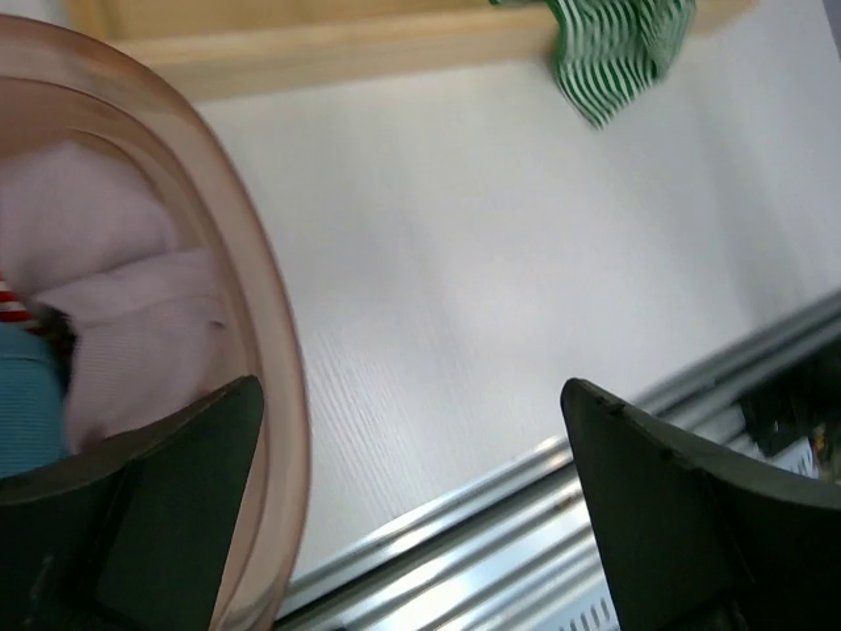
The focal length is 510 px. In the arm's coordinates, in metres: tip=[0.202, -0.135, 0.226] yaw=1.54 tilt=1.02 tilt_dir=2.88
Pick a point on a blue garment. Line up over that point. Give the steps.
Blue garment: pixel (30, 368)
Spot straight below the gripper: (305, 381)
Error right in the image ≈ -0.121 m
Error up in the image ≈ 0.004 m
Image right, in the arm's axes = (cos(yaw), sin(yaw)) = (cos(1.54), sin(1.54)) = (0.031, 1.000)
Image up, in the arm's axes = (-sin(yaw), cos(yaw)) = (-1.000, 0.031)
Move = error right · image right + error up · image up = -0.121 · (0.031, 1.000) + 0.004 · (-1.000, 0.031) = (-0.008, -0.121) m
New position = tip + move = (0.202, -0.135) + (-0.008, -0.121) = (0.194, -0.256) m
Length of the move = √((-0.008)² + (-0.121)²) = 0.121 m
Already lined up (within 0.02 m)? 0.121 ≥ 0.02, so no
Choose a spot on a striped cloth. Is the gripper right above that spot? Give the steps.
Striped cloth: pixel (620, 46)
Spot straight below the gripper: (305, 381)
Error right in the image ≈ 0.242 m
Error up in the image ≈ 0.283 m
Image right, in the arm's axes = (cos(yaw), sin(yaw)) = (cos(1.54), sin(1.54)) = (0.031, 1.000)
Image up, in the arm's axes = (-sin(yaw), cos(yaw)) = (-1.000, 0.031)
Move = error right · image right + error up · image up = 0.242 · (0.031, 1.000) + 0.283 · (-1.000, 0.031) = (-0.275, 0.251) m
New position = tip + move = (0.202, -0.135) + (-0.275, 0.251) = (-0.073, 0.116) m
Length of the move = √((-0.275)² + 0.251²) = 0.372 m
Lined up (within 0.02 m)? 0.372 ≥ 0.02, so no
